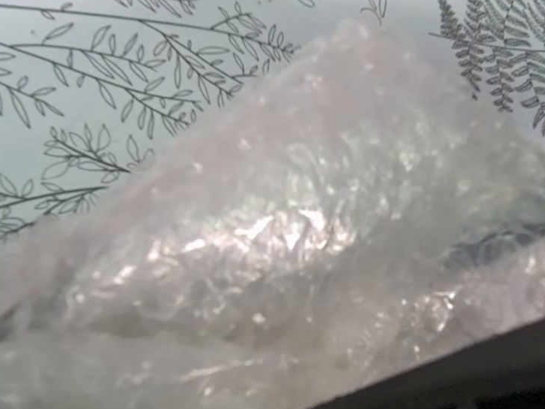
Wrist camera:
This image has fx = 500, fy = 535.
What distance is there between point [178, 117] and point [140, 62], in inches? It comes to 0.7 in.
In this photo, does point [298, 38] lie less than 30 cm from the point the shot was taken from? yep
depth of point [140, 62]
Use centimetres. About 14.8 cm.
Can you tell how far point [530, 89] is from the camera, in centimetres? That's 21.0 cm.
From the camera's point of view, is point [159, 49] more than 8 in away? nope
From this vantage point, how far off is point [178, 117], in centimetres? It's about 15.0 cm away.
